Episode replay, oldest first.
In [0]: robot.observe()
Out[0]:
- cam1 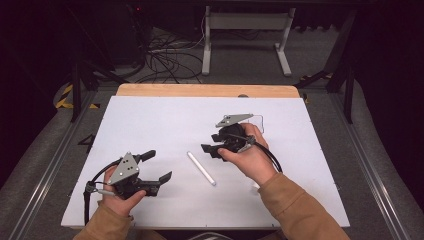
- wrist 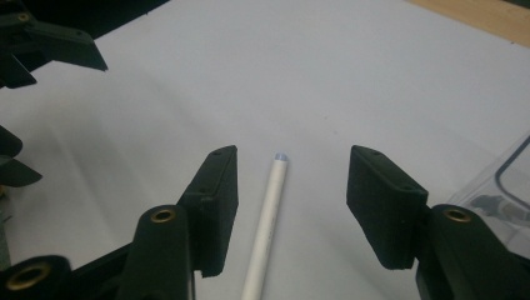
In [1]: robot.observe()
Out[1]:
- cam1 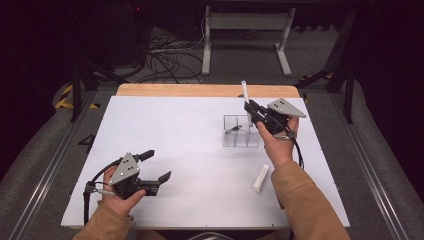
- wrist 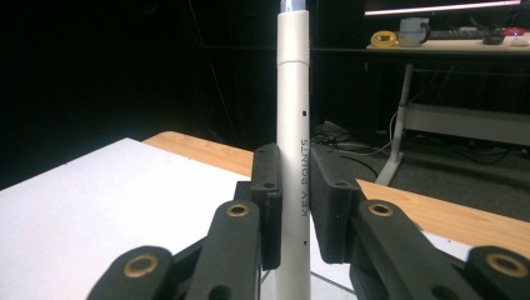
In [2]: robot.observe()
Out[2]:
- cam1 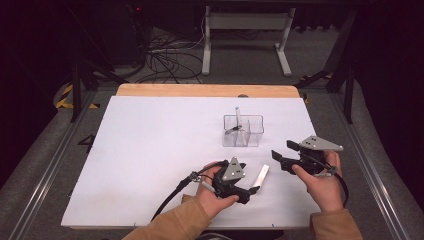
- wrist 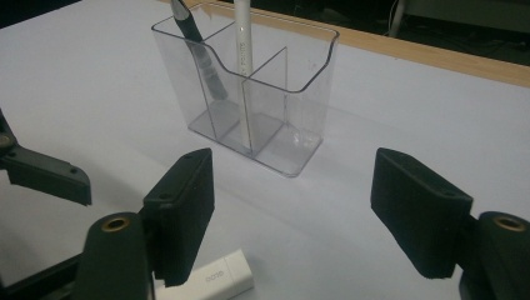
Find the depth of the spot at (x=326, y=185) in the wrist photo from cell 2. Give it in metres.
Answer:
Roughly 0.221 m.
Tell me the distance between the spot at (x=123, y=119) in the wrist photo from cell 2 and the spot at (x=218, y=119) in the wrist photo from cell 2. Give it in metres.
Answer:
Roughly 0.128 m.
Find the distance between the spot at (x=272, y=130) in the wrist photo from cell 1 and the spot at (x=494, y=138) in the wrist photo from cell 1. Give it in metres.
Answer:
Roughly 1.173 m.
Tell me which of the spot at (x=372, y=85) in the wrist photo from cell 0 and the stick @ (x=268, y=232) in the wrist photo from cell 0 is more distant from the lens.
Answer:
The spot at (x=372, y=85) in the wrist photo from cell 0.
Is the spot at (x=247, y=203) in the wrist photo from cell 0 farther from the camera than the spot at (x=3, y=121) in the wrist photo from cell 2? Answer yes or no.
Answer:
Yes.
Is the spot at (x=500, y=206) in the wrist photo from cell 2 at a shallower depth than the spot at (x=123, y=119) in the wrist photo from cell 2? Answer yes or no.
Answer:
Yes.
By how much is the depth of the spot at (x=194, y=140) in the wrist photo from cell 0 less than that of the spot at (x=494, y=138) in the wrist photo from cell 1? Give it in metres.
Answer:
1.115 m.
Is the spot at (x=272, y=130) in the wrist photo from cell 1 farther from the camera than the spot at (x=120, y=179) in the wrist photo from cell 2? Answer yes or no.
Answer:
Yes.
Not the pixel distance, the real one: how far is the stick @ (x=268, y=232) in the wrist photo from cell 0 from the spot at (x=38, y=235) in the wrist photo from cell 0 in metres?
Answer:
Roughly 0.204 m.
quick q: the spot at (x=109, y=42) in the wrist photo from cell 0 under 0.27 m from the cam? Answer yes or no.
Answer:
No.
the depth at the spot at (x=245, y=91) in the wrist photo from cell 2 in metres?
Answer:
Roughly 0.187 m.
